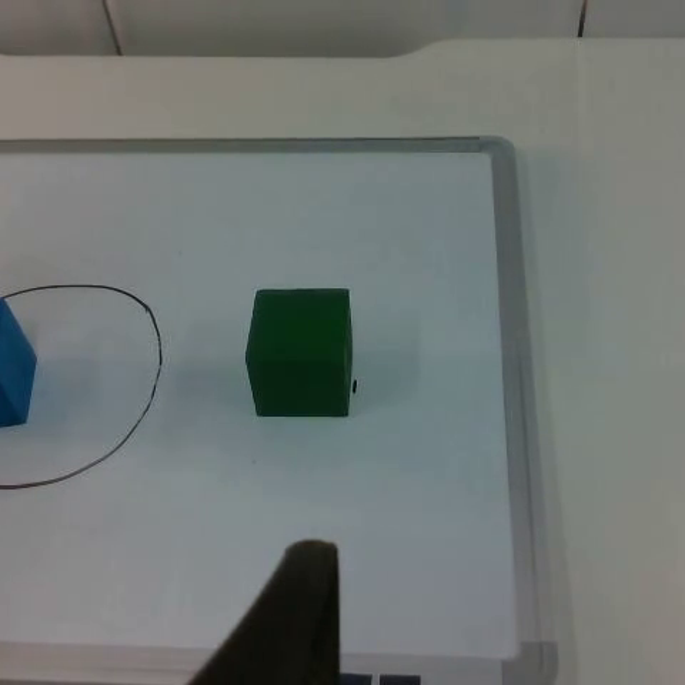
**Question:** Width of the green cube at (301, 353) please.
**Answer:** about 5.2 centimeters

